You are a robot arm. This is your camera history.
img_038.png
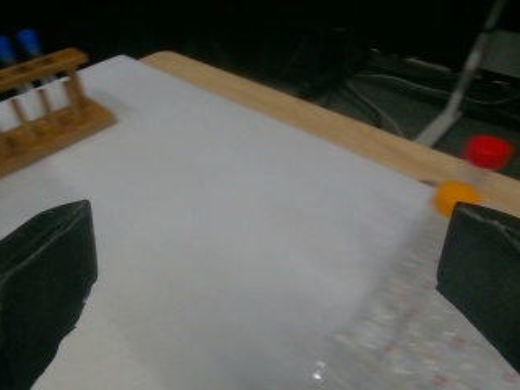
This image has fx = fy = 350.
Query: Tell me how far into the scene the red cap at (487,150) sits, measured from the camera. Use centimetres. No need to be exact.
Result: About 22 centimetres
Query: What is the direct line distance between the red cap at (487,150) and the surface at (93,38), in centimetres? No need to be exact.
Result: About 125 centimetres
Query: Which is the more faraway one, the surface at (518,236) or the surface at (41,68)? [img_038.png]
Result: The surface at (41,68)
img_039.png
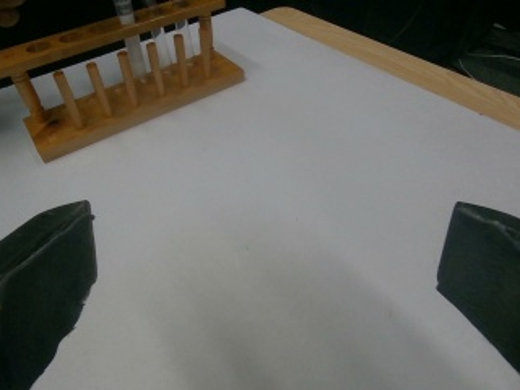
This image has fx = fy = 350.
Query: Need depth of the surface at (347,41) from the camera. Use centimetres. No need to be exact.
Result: About 54 centimetres
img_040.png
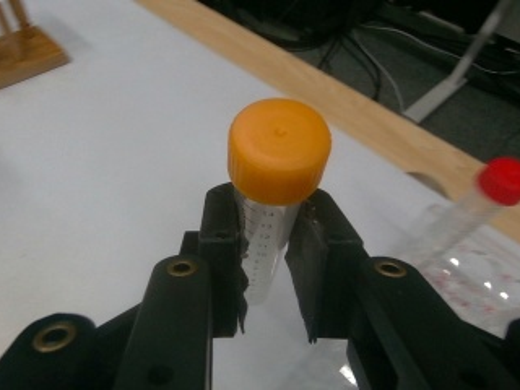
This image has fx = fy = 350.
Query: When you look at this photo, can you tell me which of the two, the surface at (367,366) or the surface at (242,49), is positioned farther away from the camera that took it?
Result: The surface at (242,49)
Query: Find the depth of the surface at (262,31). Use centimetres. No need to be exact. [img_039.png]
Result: About 52 centimetres
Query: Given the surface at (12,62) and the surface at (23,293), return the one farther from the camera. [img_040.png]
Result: The surface at (12,62)
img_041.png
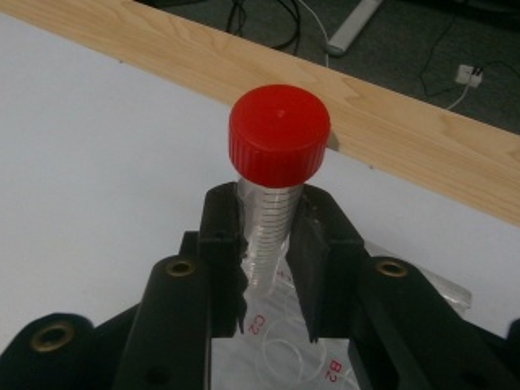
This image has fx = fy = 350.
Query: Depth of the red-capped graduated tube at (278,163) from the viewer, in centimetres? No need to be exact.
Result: About 6 centimetres
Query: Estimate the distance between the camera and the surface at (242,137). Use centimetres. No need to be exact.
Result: About 6 centimetres
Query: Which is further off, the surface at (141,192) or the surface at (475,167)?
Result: The surface at (475,167)
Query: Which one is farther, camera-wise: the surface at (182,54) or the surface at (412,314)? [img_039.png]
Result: The surface at (182,54)
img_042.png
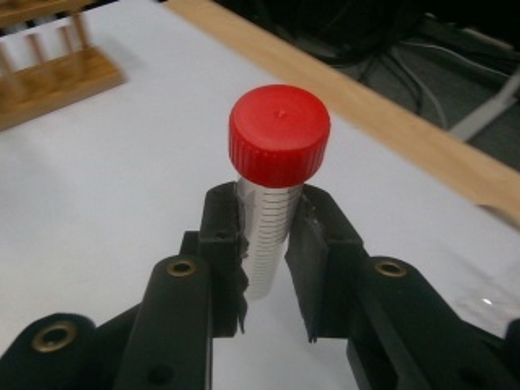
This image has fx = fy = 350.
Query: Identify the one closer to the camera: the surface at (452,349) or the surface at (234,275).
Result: The surface at (452,349)
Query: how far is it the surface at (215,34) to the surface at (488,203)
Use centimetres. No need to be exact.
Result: About 40 centimetres
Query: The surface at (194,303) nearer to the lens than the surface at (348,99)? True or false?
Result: True
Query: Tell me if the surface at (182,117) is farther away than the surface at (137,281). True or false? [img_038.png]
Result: True
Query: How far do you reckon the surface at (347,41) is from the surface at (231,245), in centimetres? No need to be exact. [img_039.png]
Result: About 41 centimetres
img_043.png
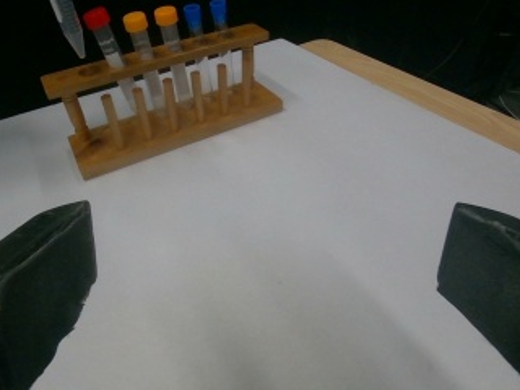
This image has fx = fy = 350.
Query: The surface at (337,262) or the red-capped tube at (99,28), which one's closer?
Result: The surface at (337,262)
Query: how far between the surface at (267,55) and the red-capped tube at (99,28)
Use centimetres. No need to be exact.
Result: About 29 centimetres
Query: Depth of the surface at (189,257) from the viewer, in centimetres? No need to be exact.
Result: About 28 centimetres
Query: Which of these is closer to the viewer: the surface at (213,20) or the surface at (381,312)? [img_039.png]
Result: The surface at (381,312)
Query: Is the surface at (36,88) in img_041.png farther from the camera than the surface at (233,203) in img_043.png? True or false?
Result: False
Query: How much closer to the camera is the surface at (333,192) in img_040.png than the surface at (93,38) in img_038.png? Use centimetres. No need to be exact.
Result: 82 centimetres
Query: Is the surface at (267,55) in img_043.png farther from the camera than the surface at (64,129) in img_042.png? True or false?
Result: True
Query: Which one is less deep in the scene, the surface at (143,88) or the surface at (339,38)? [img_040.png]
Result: The surface at (143,88)
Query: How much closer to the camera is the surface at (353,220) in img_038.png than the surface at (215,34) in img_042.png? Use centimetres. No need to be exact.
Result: 16 centimetres
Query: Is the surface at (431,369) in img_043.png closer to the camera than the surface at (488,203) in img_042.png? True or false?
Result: True
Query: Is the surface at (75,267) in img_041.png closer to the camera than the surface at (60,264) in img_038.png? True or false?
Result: False
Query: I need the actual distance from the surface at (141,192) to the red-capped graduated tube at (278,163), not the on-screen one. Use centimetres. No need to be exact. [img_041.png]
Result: About 16 centimetres
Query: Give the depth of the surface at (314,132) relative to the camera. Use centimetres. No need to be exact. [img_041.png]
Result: About 6 centimetres
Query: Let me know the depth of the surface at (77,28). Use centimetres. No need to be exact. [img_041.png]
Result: About 32 centimetres
